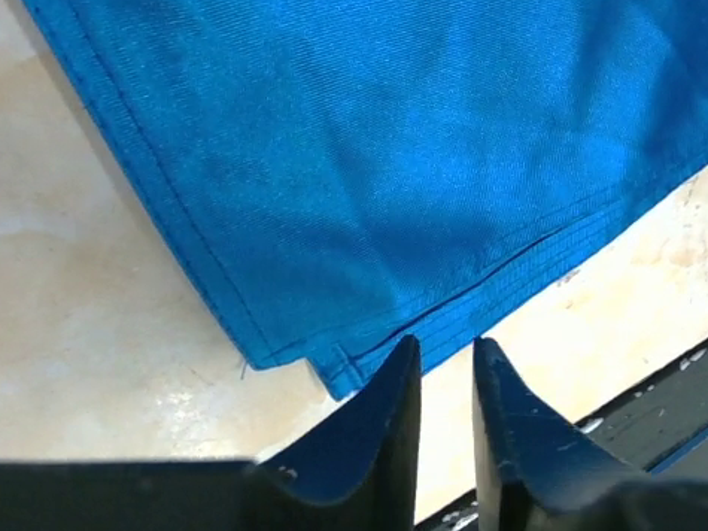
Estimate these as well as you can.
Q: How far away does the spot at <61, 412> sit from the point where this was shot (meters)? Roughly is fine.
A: 0.15 meters
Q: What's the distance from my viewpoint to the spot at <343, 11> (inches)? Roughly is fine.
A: 5 inches
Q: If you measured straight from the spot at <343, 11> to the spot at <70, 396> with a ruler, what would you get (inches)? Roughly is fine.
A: 4 inches
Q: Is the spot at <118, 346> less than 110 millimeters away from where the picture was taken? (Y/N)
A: N
